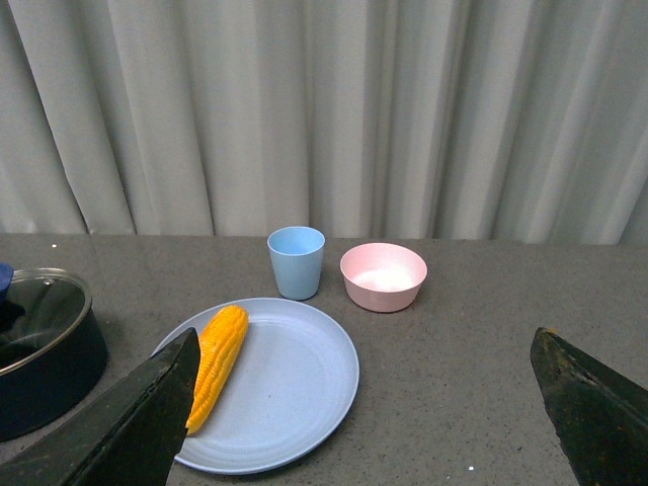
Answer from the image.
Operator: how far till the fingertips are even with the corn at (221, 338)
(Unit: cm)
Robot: ~24.8 centimeters
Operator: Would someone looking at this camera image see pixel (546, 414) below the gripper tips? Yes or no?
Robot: Yes
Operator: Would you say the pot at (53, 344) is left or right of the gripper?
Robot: Left
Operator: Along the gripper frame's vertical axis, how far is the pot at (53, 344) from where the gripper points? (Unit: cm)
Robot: 19.3 centimeters down
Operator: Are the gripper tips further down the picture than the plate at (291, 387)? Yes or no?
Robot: No
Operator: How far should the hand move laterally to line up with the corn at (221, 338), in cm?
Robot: 11.9 centimeters left
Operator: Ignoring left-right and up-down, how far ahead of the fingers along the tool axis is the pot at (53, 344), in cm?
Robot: ~19.8 centimeters
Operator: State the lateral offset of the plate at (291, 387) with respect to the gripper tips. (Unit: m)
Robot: 0.044 meters left
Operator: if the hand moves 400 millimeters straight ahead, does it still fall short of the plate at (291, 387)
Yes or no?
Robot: No
